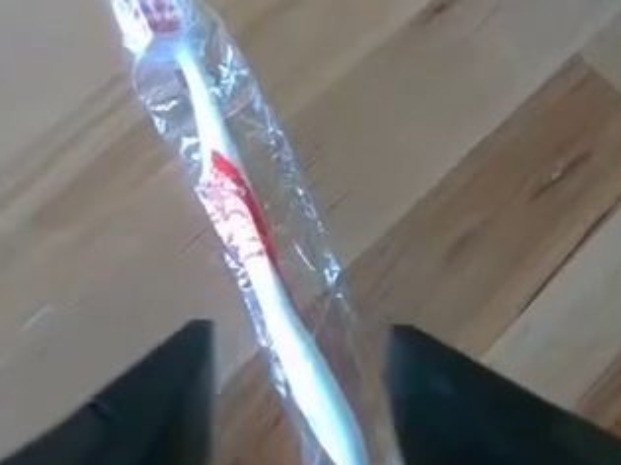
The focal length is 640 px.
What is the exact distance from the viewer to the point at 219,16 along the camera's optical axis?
0.197 metres

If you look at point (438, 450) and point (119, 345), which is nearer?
point (438, 450)

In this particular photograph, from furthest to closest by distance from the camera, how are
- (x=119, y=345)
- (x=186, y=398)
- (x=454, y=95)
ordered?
(x=454, y=95), (x=119, y=345), (x=186, y=398)

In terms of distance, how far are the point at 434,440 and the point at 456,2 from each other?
17.0 centimetres

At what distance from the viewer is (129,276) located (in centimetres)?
17.1

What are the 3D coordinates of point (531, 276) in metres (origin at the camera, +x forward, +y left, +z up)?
(0.196, -0.064, -0.013)

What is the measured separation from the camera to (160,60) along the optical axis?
7.44 inches

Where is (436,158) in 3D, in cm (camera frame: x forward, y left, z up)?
(20.0, -3.8, 2.2)

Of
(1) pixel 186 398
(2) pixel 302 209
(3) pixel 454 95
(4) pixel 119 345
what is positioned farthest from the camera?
(3) pixel 454 95

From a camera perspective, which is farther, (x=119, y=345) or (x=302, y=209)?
(x=302, y=209)

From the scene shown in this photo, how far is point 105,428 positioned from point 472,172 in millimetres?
157

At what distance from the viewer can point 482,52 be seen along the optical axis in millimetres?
213

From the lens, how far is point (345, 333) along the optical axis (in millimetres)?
179

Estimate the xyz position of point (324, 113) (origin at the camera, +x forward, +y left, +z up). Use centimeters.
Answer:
(19.6, -0.4, 3.6)

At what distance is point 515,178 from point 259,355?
0.096 meters

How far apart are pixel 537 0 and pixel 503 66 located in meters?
0.029

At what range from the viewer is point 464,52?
21.2 centimetres

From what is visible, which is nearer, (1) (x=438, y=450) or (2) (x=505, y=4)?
(1) (x=438, y=450)

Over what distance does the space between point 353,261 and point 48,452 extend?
131 millimetres

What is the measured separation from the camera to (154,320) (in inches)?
6.65

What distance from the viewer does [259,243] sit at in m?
0.177

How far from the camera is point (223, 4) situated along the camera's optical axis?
0.199m

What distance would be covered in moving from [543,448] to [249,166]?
0.437 feet
